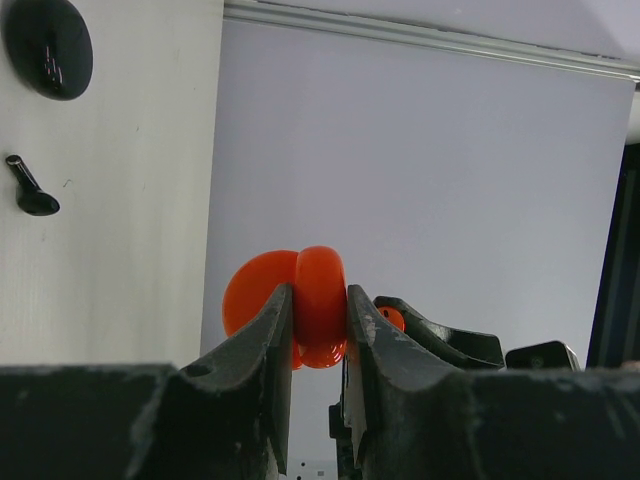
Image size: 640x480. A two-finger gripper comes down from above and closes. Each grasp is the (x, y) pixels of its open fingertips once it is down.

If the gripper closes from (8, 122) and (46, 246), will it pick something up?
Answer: Yes

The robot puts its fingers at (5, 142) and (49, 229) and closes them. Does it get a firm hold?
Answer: Yes

